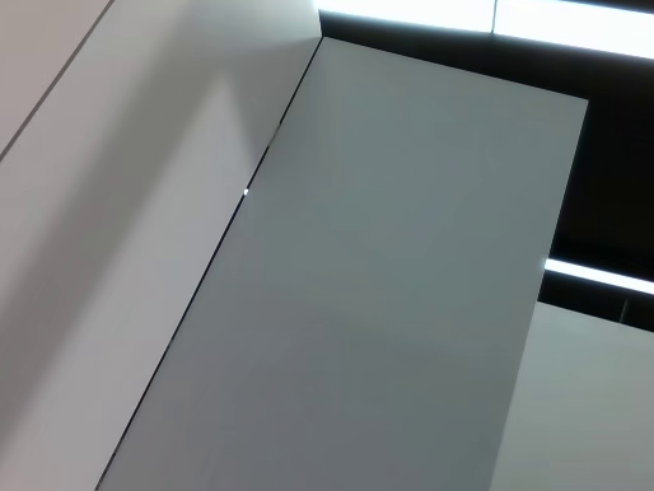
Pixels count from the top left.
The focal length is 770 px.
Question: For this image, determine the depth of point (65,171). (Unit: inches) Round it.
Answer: 26in

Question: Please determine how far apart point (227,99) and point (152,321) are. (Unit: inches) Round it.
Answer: 11in

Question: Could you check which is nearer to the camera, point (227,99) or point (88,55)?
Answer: Point (88,55)

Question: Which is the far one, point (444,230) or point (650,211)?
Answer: Point (650,211)

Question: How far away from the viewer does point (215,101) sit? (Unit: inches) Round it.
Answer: 35in

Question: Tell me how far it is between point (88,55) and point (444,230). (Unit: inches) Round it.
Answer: 21in

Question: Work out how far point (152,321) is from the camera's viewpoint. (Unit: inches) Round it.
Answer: 35in

